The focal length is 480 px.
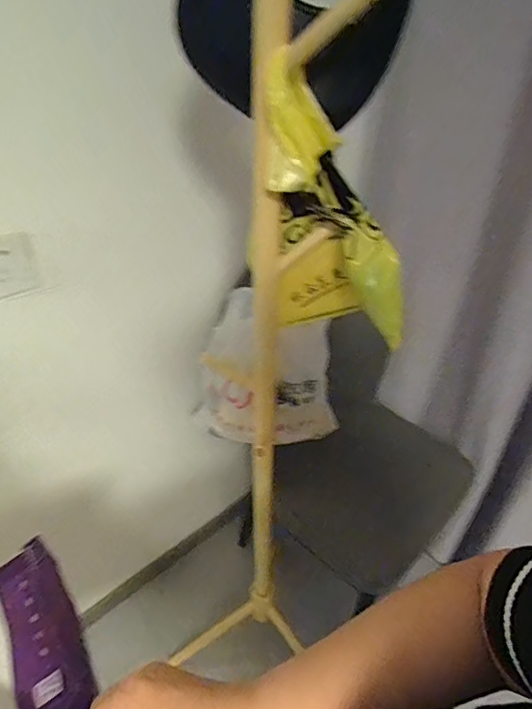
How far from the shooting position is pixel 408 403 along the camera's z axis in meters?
1.338

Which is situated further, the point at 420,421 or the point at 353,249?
the point at 420,421

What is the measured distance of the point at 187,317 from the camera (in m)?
1.207

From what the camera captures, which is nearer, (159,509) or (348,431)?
(348,431)

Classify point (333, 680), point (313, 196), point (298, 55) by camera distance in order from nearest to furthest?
point (333, 680) < point (298, 55) < point (313, 196)

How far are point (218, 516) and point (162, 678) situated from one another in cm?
122.9

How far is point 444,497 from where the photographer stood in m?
1.258

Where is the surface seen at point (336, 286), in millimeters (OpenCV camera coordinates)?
(89, -87, 609)

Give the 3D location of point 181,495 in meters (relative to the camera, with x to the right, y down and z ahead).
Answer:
(-0.258, 0.430, 1.460)

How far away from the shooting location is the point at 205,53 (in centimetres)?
48.1

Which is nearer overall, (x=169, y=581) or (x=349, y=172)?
(x=349, y=172)

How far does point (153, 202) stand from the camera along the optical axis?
1.048m

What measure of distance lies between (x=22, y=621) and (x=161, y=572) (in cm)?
109.6

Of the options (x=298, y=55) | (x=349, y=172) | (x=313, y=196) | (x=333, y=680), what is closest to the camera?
(x=333, y=680)

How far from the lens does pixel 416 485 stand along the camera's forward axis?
1265 mm

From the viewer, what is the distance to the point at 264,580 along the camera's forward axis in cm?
110.5

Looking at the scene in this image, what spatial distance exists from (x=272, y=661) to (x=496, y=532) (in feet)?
2.622

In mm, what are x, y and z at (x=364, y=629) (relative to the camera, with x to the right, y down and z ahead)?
(71, 198, 346)

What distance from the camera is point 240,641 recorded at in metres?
1.436

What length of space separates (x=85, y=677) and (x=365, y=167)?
3.356 feet

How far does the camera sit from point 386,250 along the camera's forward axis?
0.541m

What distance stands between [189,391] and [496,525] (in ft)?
2.696

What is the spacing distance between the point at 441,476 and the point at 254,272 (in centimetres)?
89.2
